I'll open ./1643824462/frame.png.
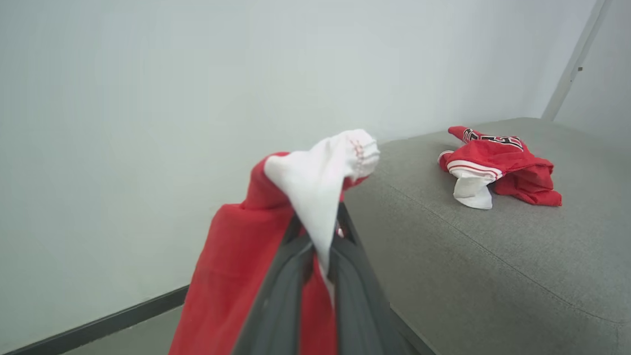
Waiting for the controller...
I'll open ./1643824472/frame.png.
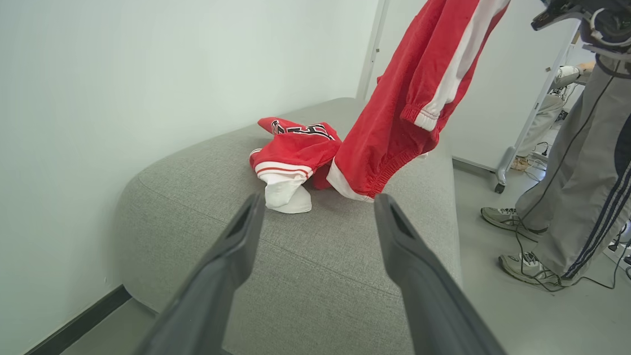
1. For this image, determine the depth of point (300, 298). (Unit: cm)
Depth: 34.1 cm.
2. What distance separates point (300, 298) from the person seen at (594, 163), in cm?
~88.6 cm
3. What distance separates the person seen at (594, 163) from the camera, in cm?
71.2 cm or so.
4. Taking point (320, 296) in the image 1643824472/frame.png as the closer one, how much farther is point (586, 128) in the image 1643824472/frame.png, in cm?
Approximately 46.4 cm.
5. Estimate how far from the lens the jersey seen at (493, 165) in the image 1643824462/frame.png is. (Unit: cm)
Close to 41.5 cm.
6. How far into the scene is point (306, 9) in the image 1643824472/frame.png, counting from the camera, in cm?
Around 81.5 cm.
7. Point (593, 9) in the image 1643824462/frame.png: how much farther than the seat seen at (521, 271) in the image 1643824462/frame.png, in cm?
Depth difference is 73.4 cm.
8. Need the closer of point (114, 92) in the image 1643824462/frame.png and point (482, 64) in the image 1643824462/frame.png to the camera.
Pretty sure it's point (114, 92) in the image 1643824462/frame.png.
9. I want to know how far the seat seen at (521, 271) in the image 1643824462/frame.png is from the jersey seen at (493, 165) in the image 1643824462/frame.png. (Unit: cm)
It's about 15.4 cm.
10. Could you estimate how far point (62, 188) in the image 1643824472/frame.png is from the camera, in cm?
About 38.3 cm from the camera.
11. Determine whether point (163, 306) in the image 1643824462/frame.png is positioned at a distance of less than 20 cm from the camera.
No
